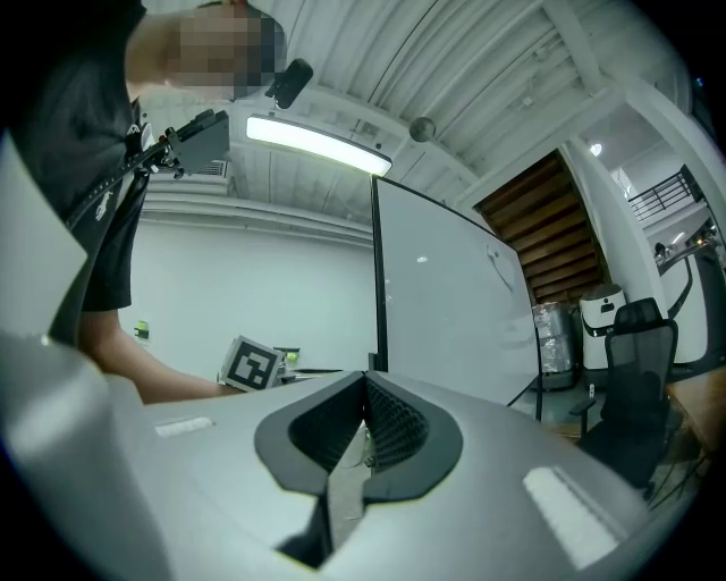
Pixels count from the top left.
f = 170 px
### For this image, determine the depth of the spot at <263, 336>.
173 cm

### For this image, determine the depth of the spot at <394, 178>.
174 cm

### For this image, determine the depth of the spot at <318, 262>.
224 cm

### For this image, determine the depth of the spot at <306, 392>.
7 cm

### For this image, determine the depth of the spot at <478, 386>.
46 cm

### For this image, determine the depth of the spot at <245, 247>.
189 cm

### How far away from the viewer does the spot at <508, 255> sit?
88 cm

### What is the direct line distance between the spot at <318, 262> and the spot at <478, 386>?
215 cm

